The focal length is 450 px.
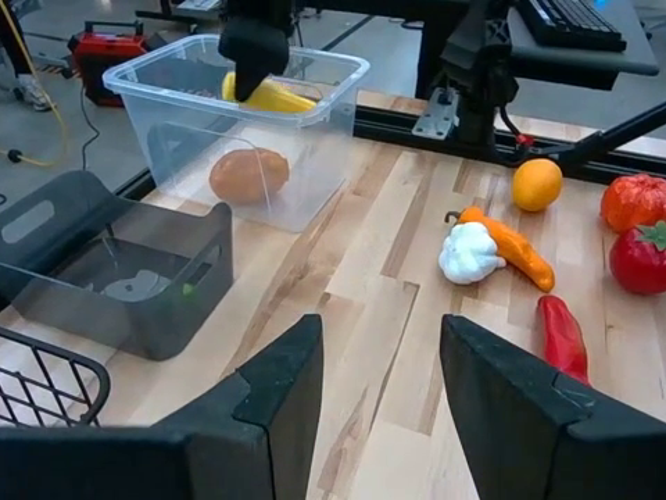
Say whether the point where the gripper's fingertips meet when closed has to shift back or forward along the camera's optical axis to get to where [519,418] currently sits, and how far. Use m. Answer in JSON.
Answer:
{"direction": "back", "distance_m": 0.042}

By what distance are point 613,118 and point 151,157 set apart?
265.8 centimetres

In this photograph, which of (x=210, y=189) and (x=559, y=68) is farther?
(x=559, y=68)

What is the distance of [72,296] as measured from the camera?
1.142 ft

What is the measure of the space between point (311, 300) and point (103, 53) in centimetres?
283.6

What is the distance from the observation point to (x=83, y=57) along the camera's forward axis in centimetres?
267.6

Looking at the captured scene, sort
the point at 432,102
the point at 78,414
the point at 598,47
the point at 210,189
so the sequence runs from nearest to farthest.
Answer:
the point at 78,414 → the point at 210,189 → the point at 432,102 → the point at 598,47

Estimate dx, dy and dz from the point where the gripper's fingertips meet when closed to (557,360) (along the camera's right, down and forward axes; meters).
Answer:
(0.165, 0.067, 0.241)

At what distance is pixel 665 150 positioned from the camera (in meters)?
0.658

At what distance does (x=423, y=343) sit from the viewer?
0.398 meters

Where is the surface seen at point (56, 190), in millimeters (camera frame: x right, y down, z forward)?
(-275, -58, 449)

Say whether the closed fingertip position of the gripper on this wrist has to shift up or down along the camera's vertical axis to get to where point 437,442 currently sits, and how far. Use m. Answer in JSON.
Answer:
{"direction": "down", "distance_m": 0.123}

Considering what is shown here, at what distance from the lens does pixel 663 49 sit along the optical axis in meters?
3.567

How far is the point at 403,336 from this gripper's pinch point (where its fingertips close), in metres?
0.304

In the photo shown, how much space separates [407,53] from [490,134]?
117.53 inches

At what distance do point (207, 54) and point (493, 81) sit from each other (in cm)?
37.5

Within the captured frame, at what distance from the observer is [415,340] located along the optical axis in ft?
1.315

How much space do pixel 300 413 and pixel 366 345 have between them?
0.327 meters

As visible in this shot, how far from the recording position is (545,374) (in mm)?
73

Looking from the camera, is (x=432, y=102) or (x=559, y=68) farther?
(x=559, y=68)

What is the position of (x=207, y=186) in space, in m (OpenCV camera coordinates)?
(-0.147, -0.074, 0.532)

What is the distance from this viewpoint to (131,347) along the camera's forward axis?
0.379 meters

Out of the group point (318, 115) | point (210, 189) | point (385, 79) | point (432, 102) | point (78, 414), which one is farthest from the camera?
point (385, 79)

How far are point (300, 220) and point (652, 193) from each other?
1.280 feet

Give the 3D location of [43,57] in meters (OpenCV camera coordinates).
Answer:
(-2.144, -1.425, 3.360)

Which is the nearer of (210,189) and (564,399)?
(564,399)

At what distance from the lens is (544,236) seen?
0.513m
